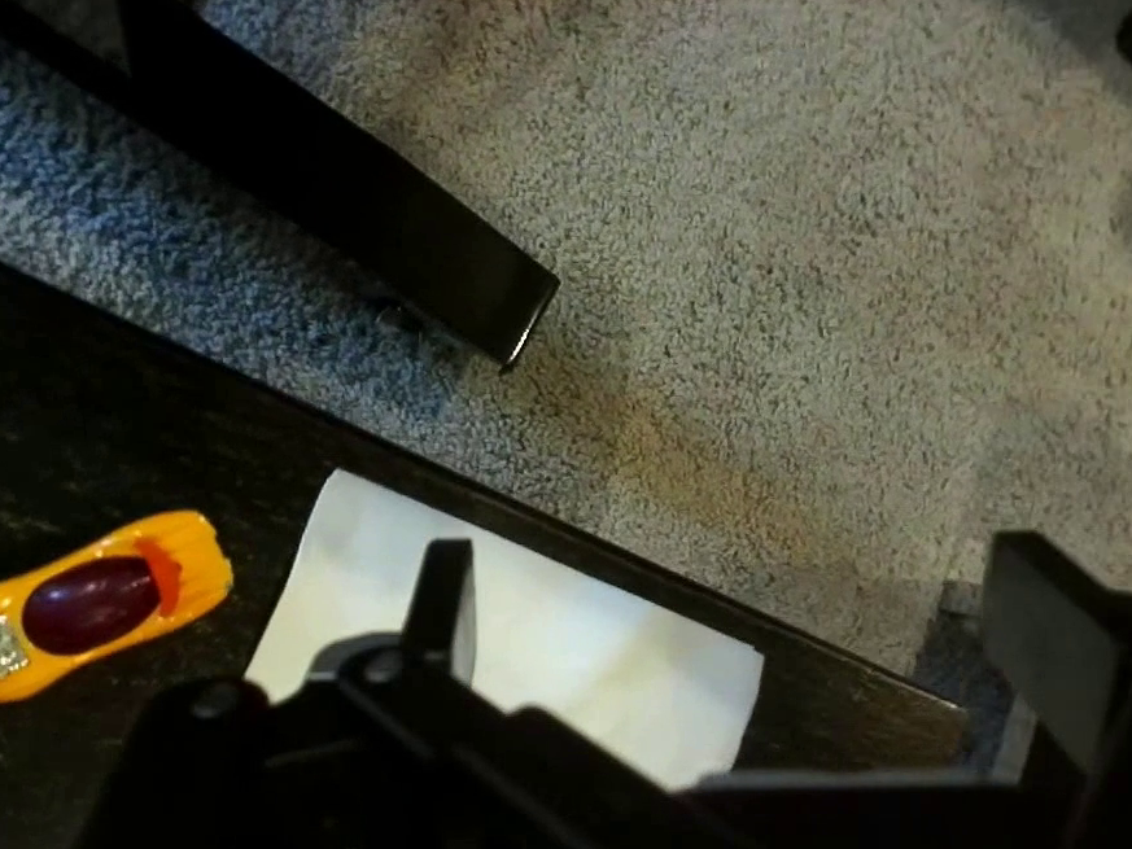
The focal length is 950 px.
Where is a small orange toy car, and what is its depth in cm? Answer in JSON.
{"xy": [140, 582], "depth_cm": 25.0}
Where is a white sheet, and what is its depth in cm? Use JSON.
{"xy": [590, 653], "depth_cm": 31.4}
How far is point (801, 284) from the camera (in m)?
0.81
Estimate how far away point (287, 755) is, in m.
0.11
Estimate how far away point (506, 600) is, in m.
0.30
